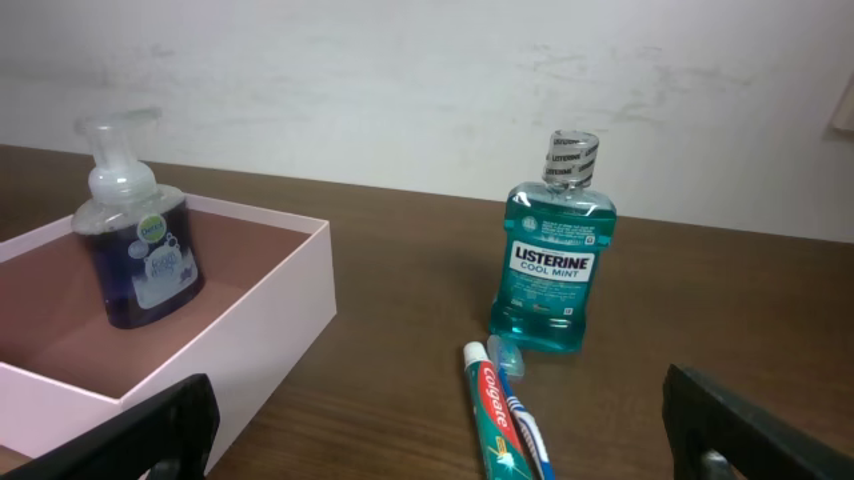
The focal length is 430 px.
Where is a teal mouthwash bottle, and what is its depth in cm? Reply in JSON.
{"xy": [562, 215], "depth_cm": 29.7}
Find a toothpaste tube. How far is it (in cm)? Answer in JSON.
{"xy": [499, 439], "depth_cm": 26.3}
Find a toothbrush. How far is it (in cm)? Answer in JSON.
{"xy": [523, 418], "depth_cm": 28.0}
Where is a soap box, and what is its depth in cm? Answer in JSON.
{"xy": [84, 368], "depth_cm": 32.1}
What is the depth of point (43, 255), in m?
0.316
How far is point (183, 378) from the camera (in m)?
0.217
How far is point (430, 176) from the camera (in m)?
0.633
